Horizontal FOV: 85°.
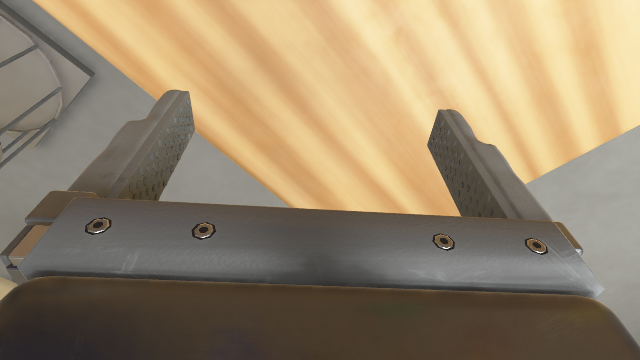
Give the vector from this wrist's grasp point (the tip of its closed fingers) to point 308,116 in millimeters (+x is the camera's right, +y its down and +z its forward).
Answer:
(-10, -38, 200)

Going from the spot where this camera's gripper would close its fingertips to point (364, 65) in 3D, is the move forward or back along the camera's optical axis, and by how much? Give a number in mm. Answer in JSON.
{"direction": "forward", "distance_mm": 168}

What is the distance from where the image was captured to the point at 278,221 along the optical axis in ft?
0.246

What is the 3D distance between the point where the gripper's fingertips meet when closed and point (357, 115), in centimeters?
20.8

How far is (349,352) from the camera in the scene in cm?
5.3

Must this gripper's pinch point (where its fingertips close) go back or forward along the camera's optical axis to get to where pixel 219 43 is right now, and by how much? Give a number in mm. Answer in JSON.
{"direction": "forward", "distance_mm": 152}

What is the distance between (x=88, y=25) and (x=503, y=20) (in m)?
0.363

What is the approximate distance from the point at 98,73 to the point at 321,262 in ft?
4.155

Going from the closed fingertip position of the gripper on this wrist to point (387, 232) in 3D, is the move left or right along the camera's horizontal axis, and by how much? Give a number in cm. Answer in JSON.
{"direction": "right", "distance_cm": 1.7}

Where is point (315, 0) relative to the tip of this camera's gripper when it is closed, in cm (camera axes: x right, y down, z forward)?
(-0.2, -12.3, 13.2)

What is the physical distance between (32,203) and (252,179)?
89.8 cm

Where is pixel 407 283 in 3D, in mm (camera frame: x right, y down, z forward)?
(17, 20, 66)

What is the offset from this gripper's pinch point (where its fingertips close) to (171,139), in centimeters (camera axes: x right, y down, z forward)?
(-5.4, 1.3, -3.0)

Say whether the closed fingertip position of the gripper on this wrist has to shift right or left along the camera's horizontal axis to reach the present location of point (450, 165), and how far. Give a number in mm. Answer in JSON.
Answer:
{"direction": "right", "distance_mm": 56}

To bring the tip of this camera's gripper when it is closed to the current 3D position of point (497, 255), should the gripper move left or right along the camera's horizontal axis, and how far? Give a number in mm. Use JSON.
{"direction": "right", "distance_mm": 39}

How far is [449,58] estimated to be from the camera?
32.7cm

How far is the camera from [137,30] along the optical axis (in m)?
0.305

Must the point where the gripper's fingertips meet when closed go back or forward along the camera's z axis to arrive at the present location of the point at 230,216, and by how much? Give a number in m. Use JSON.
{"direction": "back", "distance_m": 0.086}

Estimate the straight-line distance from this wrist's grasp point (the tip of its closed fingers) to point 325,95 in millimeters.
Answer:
194

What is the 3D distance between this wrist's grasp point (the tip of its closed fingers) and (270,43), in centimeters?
18.5
